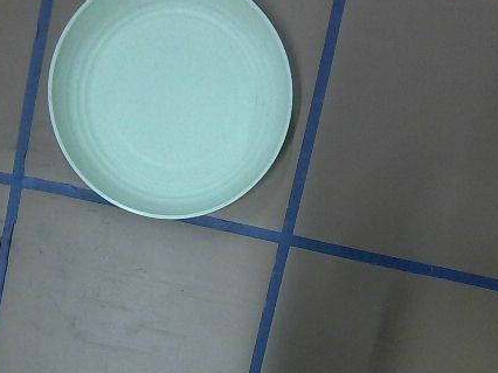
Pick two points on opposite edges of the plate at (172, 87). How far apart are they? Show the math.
Physical size ≈ 20.2 cm
Edges: (48, 100), (291, 100)
Size in pixels = 291 - 48 = 243 px
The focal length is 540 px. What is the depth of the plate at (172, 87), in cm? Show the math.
Depth = focal length · physical size / size in pixels = 540 · 20.2 / 243 = 44.9 cm
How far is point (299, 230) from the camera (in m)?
0.477
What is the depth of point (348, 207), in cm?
47.3
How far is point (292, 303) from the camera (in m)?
0.484
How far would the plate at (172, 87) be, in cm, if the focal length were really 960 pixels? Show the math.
Depth = focal length · physical size / size in pixels = 960 · 20.2 / 243 = 79.8 cm
